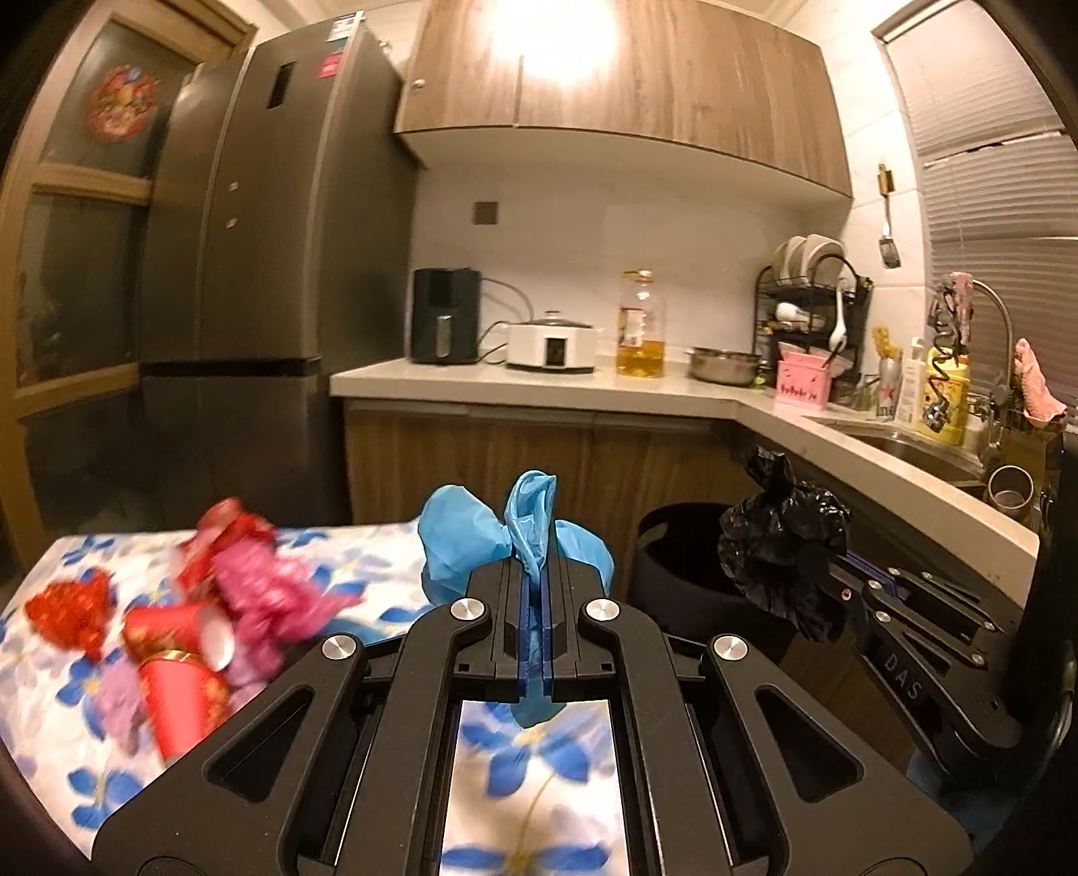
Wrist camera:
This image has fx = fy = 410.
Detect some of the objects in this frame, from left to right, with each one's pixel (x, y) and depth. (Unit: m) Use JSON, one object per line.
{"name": "red plastic bag", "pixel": [226, 523], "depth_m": 0.301}
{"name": "pink plastic bag", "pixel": [273, 603], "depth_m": 0.220}
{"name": "gray refrigerator", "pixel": [275, 264], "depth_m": 0.737}
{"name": "black air fryer", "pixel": [445, 323], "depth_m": 1.168}
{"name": "white rice cooker", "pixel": [552, 342], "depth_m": 1.134}
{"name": "cooking oil bottle", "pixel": [641, 350], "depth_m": 1.228}
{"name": "black trash bin", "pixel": [678, 579], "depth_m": 0.335}
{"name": "metal pot", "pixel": [724, 367], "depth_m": 1.221}
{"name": "black dish rack", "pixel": [818, 299], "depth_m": 1.022}

